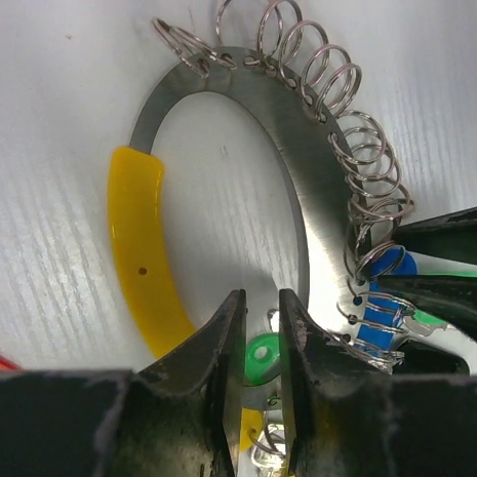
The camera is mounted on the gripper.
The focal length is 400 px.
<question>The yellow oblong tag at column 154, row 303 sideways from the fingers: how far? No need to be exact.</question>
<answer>Left by 37 millimeters.</answer>
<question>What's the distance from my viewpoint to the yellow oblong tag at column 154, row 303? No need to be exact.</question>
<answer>About 139 millimeters.</answer>
